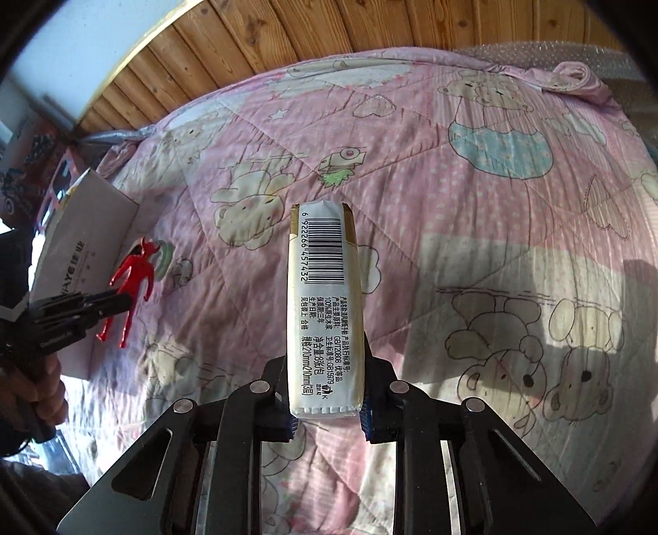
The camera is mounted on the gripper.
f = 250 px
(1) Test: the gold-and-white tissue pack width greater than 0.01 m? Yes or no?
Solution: yes
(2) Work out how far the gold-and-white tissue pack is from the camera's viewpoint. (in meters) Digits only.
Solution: 0.078
